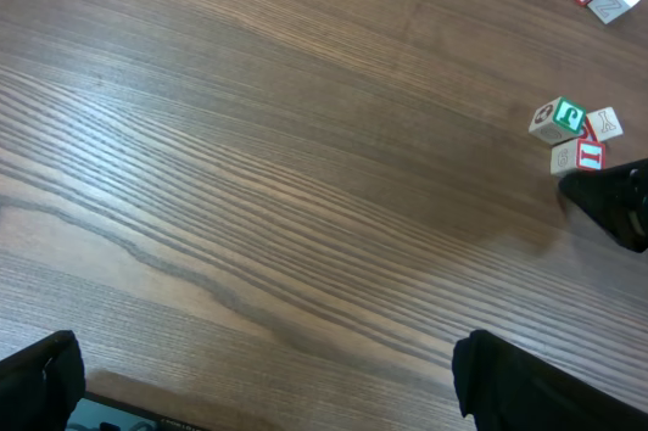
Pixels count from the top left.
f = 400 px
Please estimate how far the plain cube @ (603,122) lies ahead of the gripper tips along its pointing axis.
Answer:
Approximately 30.2 centimetres
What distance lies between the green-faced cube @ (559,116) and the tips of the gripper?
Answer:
Approximately 40.1 centimetres
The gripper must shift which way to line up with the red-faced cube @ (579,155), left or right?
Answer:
Right
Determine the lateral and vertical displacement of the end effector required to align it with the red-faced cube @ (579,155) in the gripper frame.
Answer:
Right: 28.0 centimetres, down: 3.9 centimetres
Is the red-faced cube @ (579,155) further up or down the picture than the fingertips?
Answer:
Up
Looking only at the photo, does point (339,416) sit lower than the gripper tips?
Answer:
Yes
